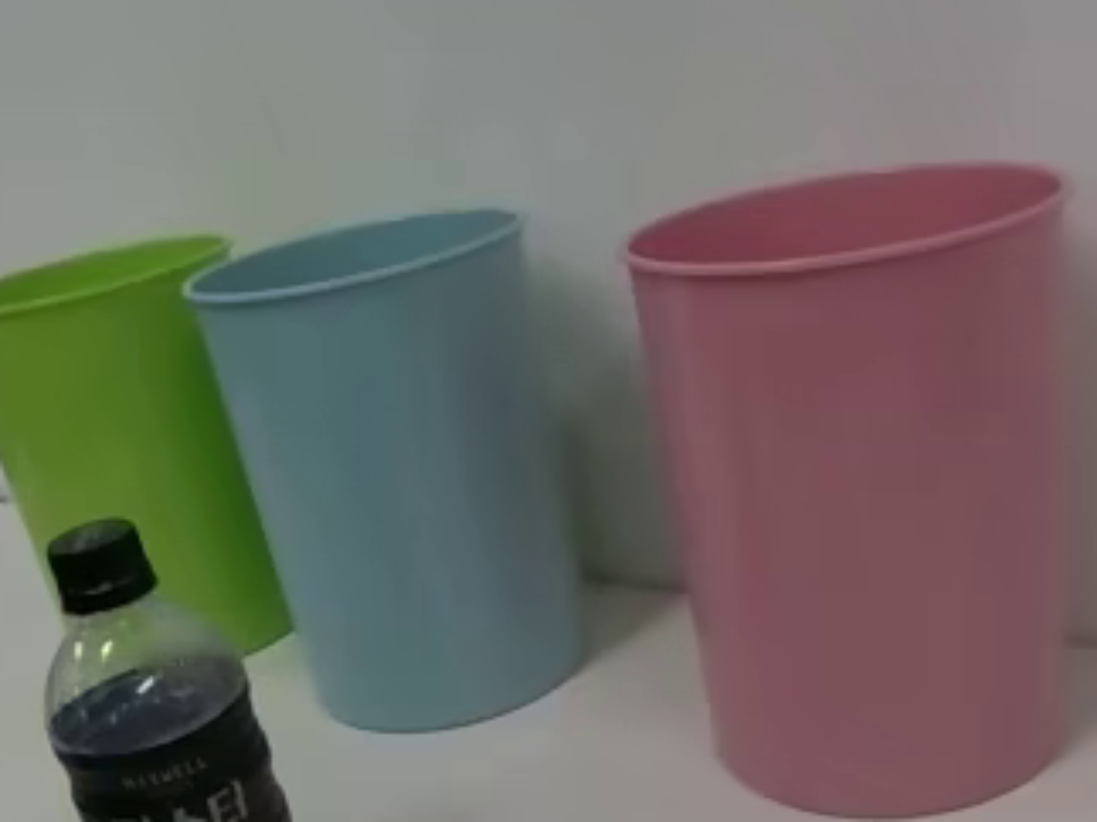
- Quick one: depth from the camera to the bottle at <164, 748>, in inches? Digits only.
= 16.9
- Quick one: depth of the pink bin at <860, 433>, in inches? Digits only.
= 17.8
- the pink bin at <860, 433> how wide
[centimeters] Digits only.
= 14.3
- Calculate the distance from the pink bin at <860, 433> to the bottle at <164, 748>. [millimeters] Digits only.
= 253
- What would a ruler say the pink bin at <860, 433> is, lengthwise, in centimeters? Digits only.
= 26.5
